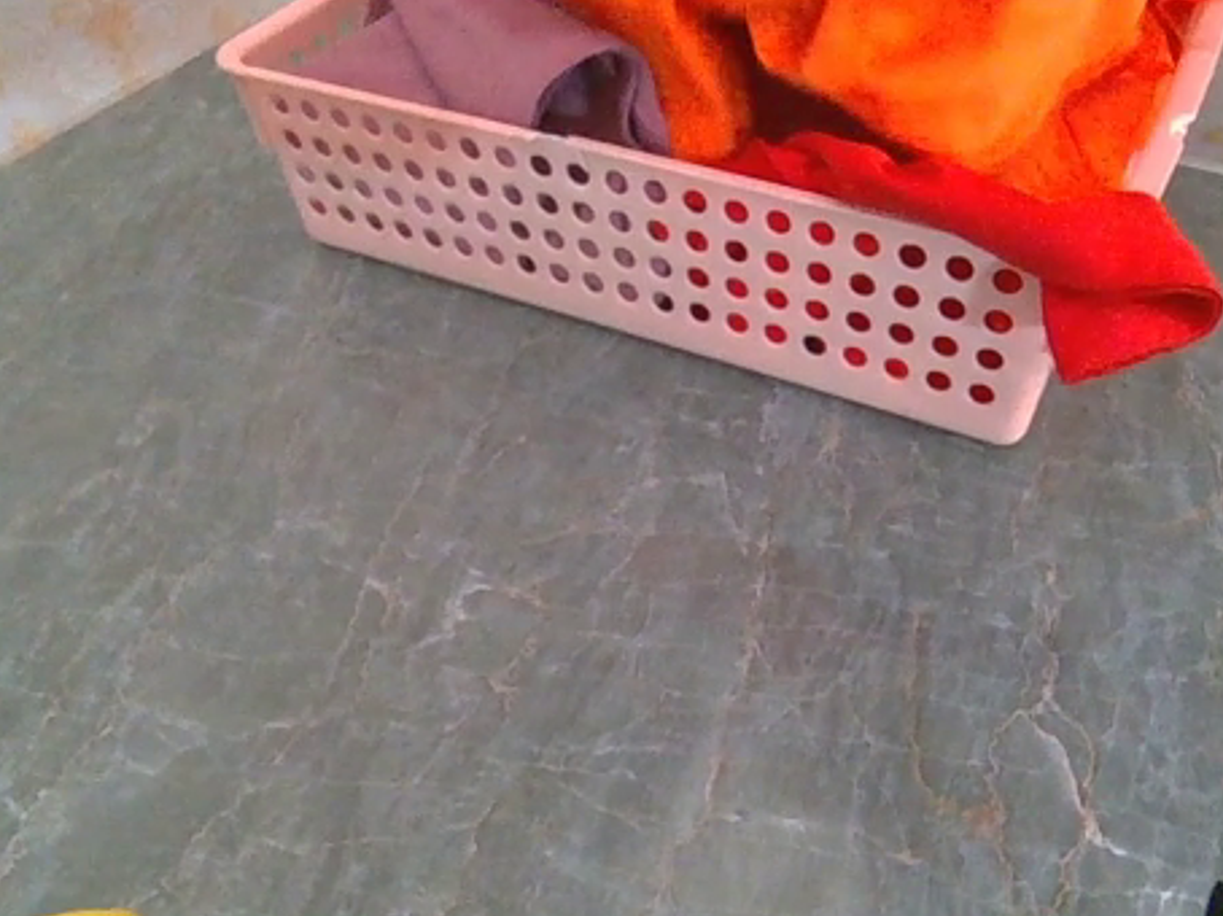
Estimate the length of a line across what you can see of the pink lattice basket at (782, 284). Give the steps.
Actual span ≈ 32.8 cm
Edge pixels: (226, 44), (1027, 424)
Apparent span = √((1027 - 226)² + (424 - 44)²) = 887 px
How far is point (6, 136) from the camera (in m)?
0.54
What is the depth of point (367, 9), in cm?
43.8
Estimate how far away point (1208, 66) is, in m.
0.36
